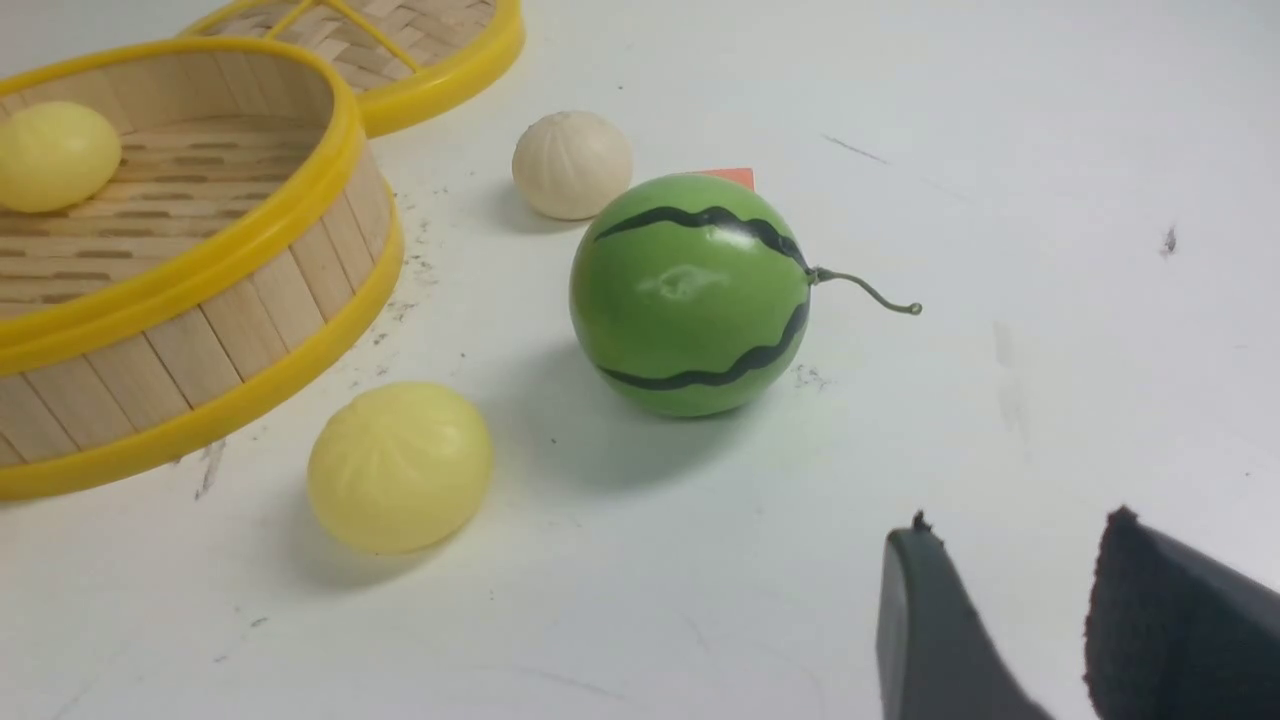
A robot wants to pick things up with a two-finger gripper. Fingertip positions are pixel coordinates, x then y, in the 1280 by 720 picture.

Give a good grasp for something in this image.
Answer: [[291, 549], [526, 439]]

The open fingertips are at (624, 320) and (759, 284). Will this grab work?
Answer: No

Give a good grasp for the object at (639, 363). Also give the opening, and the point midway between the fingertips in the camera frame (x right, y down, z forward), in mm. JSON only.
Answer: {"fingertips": [[548, 303], [832, 292]], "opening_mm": 87, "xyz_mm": [9, -24, 278]}

